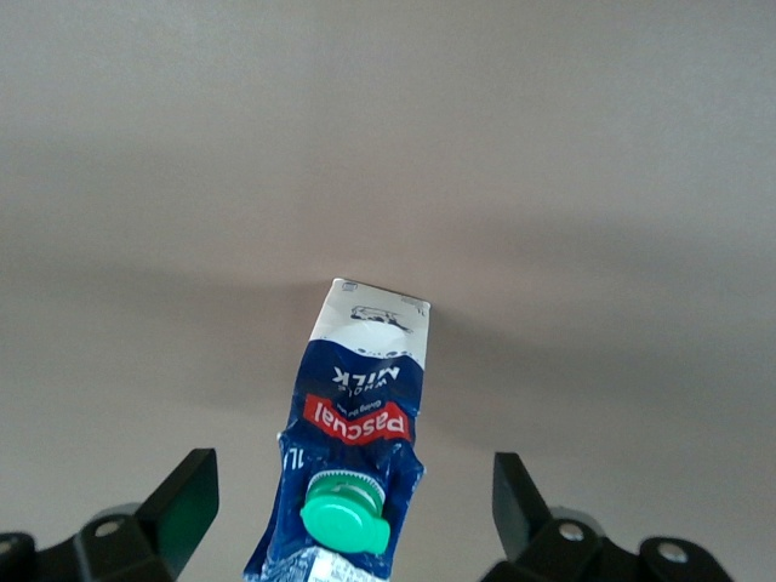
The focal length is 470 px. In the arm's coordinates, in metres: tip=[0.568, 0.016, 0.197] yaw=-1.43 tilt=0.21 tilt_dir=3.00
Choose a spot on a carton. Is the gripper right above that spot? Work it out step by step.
Carton: pixel (359, 400)
Going straight down, the gripper lands at: (381, 334)
Error right in the image ~ -0.006 m
Error up in the image ~ -0.010 m
Image right, in the arm's axes = (cos(yaw), sin(yaw)) = (cos(-1.43), sin(-1.43)) = (0.140, -0.990)
Image up, in the arm's axes = (-sin(yaw), cos(yaw)) = (0.990, 0.140)
Move = error right * image right + error up * image up = -0.006 * (0.140, -0.990) + (-0.010) * (0.990, 0.140) = (-0.011, 0.005) m
Goal = tip + move = (0.568, 0.016) + (-0.011, 0.005) = (0.557, 0.021) m
Distance to move = sqrt((-0.011)**2 + 0.005**2) = 0.012 m
Lined up (within 0.02 m)? 0.012 < 0.02, so yes
